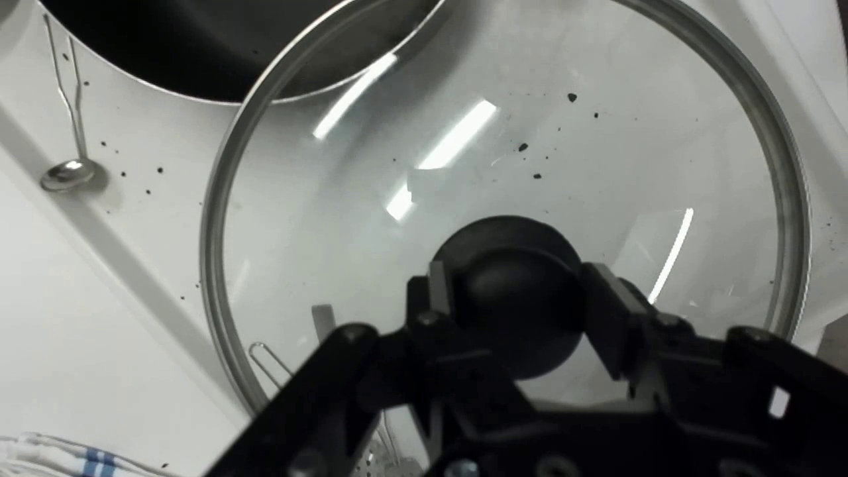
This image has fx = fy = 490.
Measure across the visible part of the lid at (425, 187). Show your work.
Actual size ≈ 24.8 cm
Edges: (203, 219), (789, 136)
Size in pixels = sqrt((789 - 203)^2 + (219 - 136)^2) = 592 px
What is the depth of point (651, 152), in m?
0.330
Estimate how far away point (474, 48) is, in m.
0.324
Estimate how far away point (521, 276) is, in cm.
16.0
